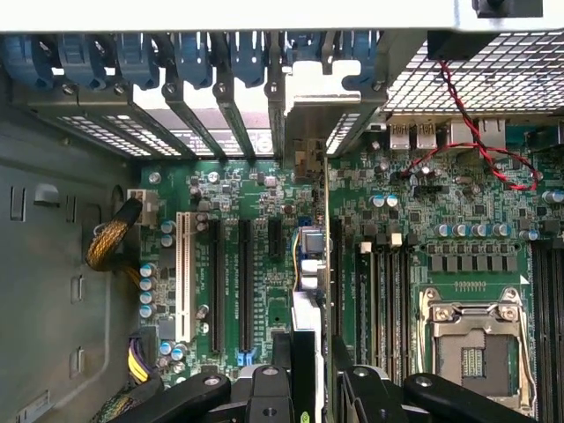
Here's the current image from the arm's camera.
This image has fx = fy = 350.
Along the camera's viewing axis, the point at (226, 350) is 9.5 inches out.
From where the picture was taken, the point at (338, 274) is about 9.4 inches away.
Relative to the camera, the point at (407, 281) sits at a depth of 9.4 inches.
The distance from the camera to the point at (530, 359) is 9.4 inches.
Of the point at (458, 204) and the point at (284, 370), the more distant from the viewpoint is the point at (458, 204).
